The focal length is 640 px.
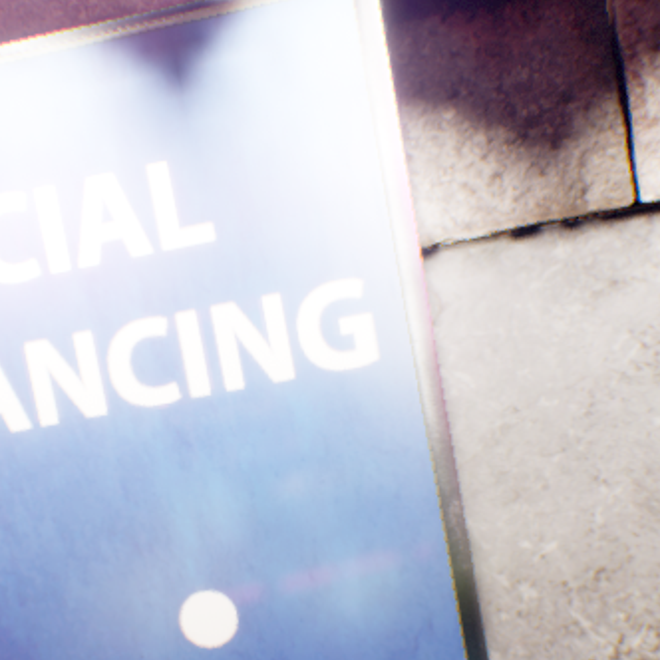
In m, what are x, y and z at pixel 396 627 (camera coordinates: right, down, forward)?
(0.23, 1.05, 2.14)

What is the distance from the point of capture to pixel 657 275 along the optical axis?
3017mm

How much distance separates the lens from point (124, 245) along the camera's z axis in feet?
7.14

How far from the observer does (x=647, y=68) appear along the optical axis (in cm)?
303

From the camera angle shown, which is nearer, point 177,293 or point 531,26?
point 177,293

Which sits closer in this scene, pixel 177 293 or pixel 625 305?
pixel 177 293

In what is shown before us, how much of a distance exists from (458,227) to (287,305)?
3.47 feet

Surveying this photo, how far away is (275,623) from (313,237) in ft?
4.41

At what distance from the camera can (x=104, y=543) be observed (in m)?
2.08

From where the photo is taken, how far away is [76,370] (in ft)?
6.98

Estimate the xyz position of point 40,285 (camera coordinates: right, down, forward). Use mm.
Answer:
(-1006, -148, 2140)

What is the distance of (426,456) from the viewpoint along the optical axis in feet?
7.21

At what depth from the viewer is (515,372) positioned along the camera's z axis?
2.92 meters

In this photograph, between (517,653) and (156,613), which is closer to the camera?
(156,613)

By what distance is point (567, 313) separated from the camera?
2963 millimetres

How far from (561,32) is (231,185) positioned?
167cm

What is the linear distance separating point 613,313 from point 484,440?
77 centimetres

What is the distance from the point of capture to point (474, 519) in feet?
9.41

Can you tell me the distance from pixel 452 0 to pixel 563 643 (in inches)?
112

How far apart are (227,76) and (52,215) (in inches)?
29.5

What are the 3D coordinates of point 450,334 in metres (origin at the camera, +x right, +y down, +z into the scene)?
(0.51, 0.05, 2.91)
